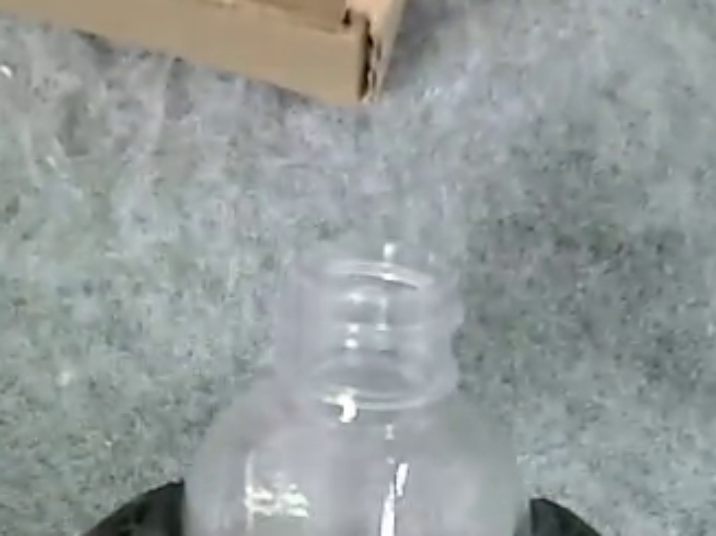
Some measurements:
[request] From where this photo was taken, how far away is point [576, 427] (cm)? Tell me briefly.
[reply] About 17.9 centimetres.
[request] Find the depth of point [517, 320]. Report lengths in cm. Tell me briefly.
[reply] I'd say 17.8 centimetres.
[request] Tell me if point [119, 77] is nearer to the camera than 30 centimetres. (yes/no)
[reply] yes
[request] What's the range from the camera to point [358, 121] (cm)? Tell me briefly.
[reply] It's 17.6 centimetres away.
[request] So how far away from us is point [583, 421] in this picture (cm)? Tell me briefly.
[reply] 17.9 centimetres or so.
